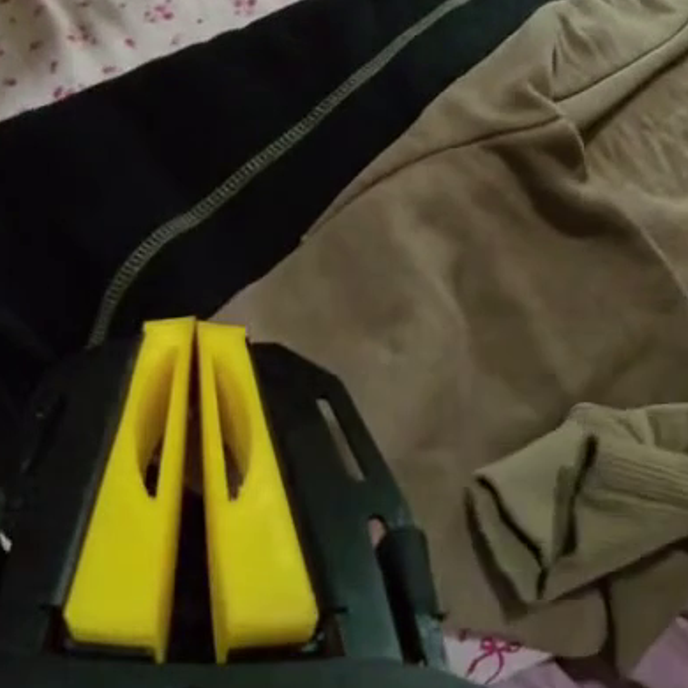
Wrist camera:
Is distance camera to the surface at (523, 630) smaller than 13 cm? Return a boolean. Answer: False
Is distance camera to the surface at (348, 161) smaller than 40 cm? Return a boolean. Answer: True
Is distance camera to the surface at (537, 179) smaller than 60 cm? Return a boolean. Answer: True
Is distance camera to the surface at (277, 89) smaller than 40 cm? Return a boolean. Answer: True
